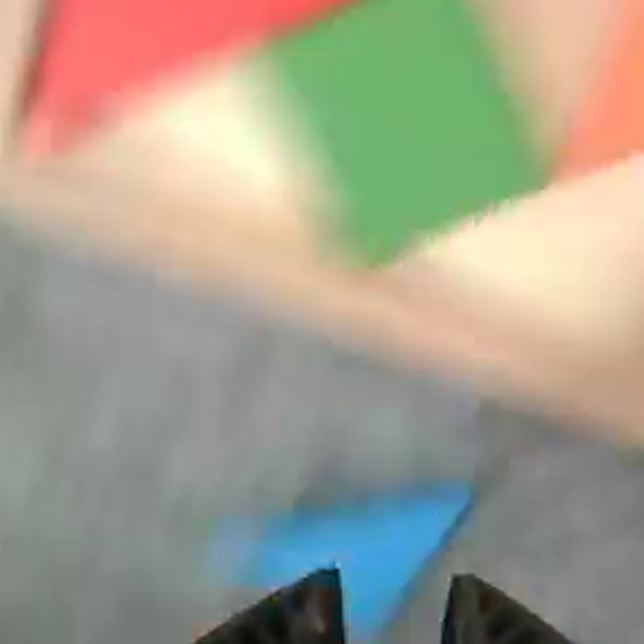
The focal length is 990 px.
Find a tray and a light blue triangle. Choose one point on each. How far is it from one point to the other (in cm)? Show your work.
Tray: pixel (583, 303), depth: about 16.0 cm
Light blue triangle: pixel (360, 541), depth: about 17.6 cm
Gap across the image: about 5.4 cm
Depth gap = 17.6 - 16.0 = 1.6 cm
Total distance = sqrt(gap across the image^2 + depth gap^2) = sqrt(5.4^2 + 1.6^2) = 5.6 cm
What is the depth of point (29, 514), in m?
0.182
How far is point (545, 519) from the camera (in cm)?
18.2
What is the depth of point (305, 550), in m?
0.179
